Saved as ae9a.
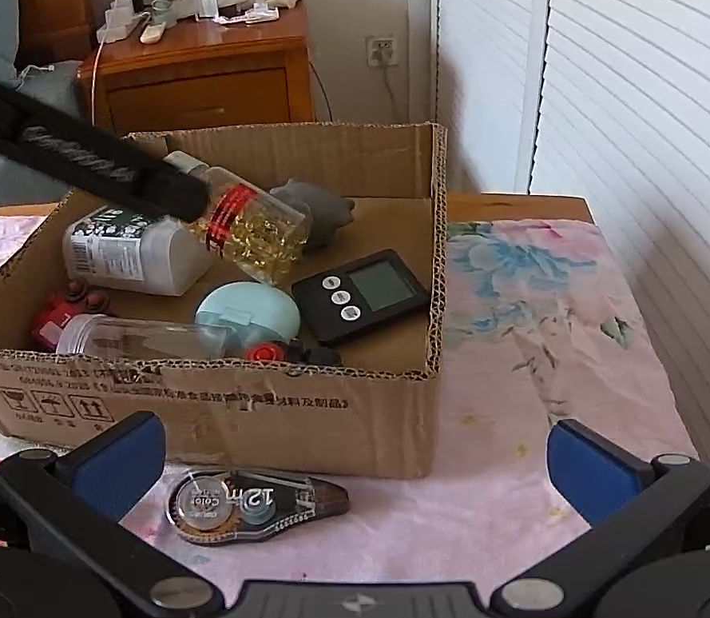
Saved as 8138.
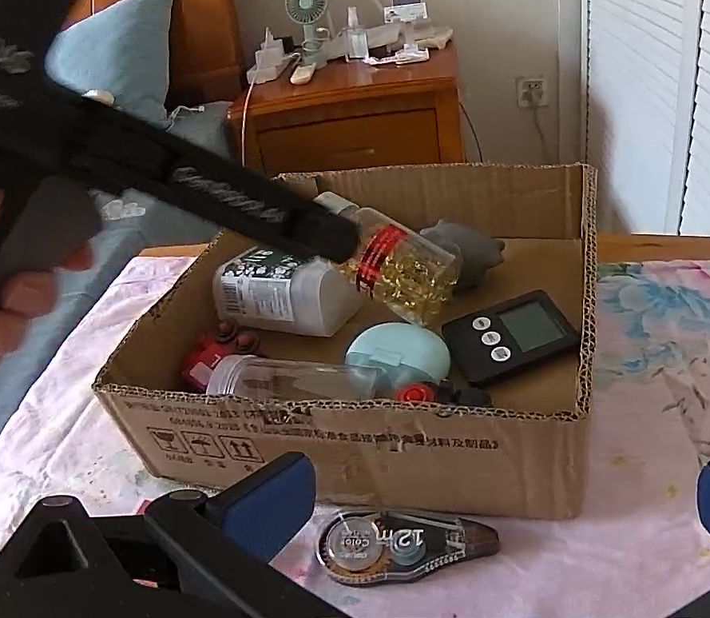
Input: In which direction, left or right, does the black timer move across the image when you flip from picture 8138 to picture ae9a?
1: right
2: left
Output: 2
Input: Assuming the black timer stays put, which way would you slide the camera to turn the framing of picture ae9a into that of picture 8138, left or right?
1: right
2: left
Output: 2
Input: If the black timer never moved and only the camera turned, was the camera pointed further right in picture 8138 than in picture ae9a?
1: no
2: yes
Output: 1
